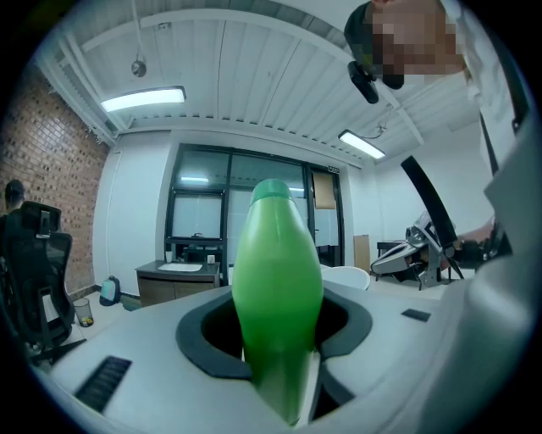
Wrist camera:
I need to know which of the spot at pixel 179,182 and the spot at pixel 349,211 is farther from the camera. spot at pixel 349,211
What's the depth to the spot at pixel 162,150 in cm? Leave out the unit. 146
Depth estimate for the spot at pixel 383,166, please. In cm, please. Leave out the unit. 239
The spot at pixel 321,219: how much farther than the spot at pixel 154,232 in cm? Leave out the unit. 129
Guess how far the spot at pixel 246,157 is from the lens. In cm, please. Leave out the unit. 229
